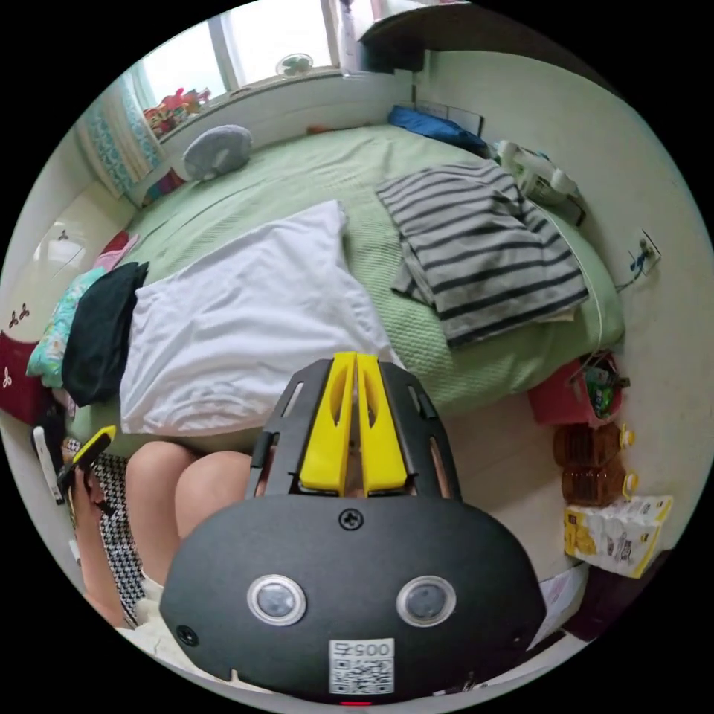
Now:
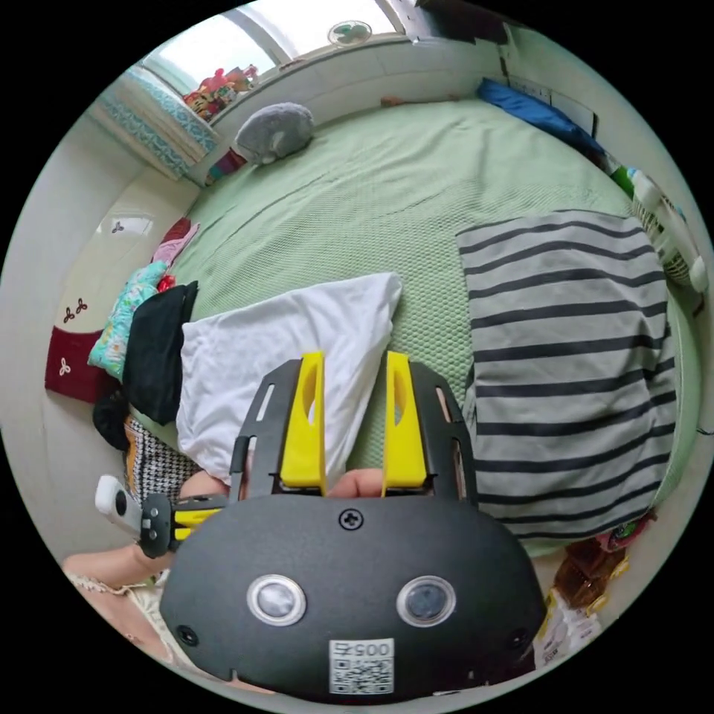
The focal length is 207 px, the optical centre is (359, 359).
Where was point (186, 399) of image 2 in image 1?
[134, 356]
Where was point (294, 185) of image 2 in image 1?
[241, 187]
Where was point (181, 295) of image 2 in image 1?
[133, 271]
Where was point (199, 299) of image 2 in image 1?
[151, 274]
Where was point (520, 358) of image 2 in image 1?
[425, 215]
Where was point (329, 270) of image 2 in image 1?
[286, 216]
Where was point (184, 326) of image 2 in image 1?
[138, 290]
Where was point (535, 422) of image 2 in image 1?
[449, 236]
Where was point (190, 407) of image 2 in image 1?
[138, 362]
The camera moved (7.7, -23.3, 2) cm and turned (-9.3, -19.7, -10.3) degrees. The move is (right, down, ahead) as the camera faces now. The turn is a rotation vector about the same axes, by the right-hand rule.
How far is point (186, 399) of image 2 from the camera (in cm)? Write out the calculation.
In image 1: (134, 356)
Lens distortion: too large to triangulate
Depth ≈ 39.2 cm
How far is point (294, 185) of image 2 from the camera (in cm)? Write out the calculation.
In image 1: (241, 187)
Lens distortion: too large to triangulate
Depth ≈ 50.0 cm
